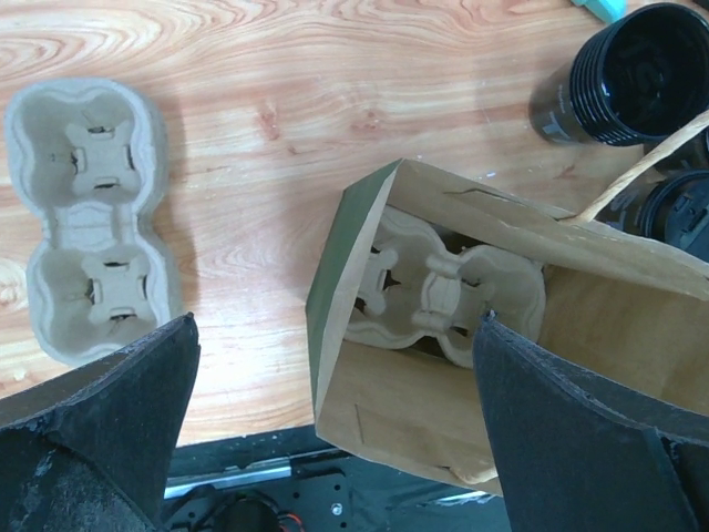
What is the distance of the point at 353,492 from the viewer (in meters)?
0.466

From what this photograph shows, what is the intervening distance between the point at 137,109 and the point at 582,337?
37.2cm

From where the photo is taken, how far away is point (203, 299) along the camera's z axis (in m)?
0.436

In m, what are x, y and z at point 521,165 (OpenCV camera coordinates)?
(0.157, -0.095, 0.458)

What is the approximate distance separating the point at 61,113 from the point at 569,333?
1.413ft

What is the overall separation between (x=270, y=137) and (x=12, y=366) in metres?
0.313

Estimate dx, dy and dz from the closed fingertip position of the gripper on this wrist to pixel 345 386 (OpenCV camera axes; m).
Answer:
(0.001, 0.046, 0.108)

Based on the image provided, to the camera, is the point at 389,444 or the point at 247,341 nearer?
the point at 389,444

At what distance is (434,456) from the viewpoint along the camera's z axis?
20.8cm

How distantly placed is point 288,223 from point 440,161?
0.152m

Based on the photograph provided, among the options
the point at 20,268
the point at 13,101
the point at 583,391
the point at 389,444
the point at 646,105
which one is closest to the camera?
the point at 583,391

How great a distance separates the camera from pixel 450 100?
0.444 meters

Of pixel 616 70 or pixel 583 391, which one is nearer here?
pixel 583 391

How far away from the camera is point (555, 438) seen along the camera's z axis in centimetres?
9.4

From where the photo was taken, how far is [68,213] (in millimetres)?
349

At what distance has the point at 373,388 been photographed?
10.65 inches

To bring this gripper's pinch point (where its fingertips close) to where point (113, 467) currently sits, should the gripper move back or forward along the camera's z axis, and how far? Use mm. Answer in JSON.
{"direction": "back", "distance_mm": 61}

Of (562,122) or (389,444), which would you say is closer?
(389,444)

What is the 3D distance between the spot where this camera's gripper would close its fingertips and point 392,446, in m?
0.084

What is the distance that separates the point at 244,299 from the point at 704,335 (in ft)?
1.121

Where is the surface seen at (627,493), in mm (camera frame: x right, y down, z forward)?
(40, 34, 71)

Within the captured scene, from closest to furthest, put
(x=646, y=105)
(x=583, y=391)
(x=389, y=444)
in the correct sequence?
(x=583, y=391)
(x=389, y=444)
(x=646, y=105)

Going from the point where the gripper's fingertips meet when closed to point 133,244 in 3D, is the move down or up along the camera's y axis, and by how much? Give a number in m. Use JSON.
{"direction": "up", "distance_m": 0.035}

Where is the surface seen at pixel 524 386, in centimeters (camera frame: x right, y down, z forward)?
(3.8, 2.7, 10.8)

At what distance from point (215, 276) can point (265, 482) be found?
0.206 m

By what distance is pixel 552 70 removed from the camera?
0.452m

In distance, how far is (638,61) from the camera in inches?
15.14
